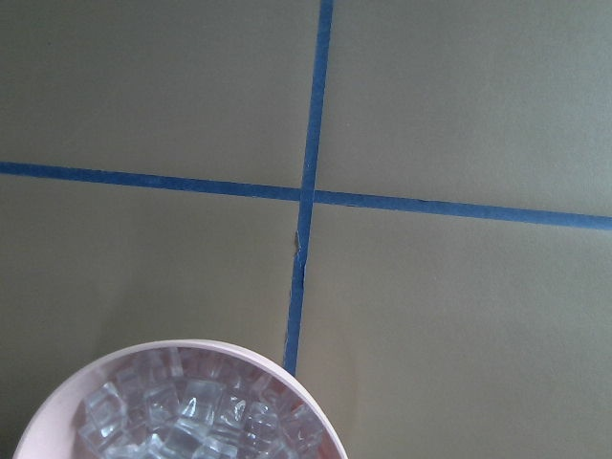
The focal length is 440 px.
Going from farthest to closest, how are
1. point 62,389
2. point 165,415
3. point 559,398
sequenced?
point 559,398
point 165,415
point 62,389

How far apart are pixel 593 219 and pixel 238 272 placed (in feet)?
0.91

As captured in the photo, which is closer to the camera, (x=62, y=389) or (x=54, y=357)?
(x=62, y=389)

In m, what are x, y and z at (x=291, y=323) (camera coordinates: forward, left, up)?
(0.343, 0.012, -0.074)

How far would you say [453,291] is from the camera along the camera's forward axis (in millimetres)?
340

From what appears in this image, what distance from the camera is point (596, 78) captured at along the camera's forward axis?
0.34 meters

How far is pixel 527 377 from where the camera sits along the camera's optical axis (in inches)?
13.25

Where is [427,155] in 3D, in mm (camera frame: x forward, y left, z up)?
(343, -94, 56)

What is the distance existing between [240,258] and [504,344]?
213 millimetres

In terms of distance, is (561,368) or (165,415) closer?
(165,415)

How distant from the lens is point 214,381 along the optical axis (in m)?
0.28

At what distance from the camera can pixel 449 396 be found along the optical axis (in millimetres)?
338

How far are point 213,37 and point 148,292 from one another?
20.8cm

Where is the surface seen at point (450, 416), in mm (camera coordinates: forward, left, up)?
(338, -110, -144)

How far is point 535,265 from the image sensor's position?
338 mm

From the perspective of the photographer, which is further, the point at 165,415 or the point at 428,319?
the point at 428,319

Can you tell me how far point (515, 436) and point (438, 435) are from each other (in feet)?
0.19

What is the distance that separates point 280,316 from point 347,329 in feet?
0.17

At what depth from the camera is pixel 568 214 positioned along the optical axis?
0.34 metres

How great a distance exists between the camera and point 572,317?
1.104 ft

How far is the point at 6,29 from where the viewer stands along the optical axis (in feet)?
1.17

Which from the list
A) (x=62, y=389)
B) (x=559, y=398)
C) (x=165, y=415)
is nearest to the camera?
(x=62, y=389)

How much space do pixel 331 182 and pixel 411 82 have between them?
0.10 metres
